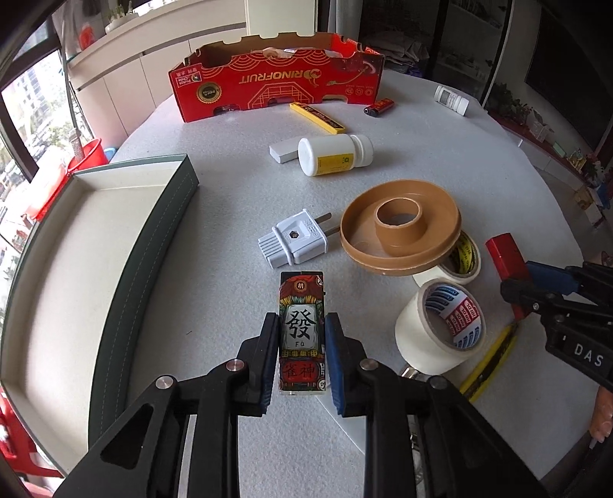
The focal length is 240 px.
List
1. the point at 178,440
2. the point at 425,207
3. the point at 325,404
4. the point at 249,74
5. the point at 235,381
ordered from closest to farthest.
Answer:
1. the point at 178,440
2. the point at 235,381
3. the point at 325,404
4. the point at 425,207
5. the point at 249,74

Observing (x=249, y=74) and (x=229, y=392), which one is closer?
(x=229, y=392)

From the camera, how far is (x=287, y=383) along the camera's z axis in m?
0.11

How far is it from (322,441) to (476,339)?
106 mm

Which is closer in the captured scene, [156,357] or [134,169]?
[156,357]

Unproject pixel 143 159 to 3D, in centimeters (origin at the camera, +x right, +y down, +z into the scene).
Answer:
(-15.2, -9.8, 17.5)

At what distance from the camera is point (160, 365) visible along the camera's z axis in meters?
0.12

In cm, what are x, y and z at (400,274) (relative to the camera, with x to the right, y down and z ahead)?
(5.7, 0.7, 12.6)

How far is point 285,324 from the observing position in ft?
0.39

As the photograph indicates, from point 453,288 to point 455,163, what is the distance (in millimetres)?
200

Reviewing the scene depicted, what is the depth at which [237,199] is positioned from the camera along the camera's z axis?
0.628 ft

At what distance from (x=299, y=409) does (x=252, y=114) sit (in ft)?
1.08

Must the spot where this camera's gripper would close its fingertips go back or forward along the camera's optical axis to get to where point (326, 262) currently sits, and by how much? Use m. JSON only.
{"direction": "forward", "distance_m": 0.033}

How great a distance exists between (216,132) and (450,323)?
1.027 feet

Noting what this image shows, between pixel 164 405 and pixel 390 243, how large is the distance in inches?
5.56

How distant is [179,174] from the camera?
6.35 inches

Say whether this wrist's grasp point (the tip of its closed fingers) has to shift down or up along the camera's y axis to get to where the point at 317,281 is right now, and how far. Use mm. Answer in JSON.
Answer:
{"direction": "up", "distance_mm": 24}

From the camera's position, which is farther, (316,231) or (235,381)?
(316,231)

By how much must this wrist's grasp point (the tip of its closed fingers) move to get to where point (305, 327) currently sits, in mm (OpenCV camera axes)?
(2, -1, -13)

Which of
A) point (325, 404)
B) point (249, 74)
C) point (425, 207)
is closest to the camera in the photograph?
point (325, 404)

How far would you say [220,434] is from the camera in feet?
0.16

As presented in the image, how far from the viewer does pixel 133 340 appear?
0.412 ft

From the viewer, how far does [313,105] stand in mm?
283

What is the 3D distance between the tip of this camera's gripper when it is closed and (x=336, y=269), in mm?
49

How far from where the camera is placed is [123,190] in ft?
0.66

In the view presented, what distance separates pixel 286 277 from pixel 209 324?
2.41 inches

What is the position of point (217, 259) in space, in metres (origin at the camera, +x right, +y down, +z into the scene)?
(-0.061, -0.002, 0.164)
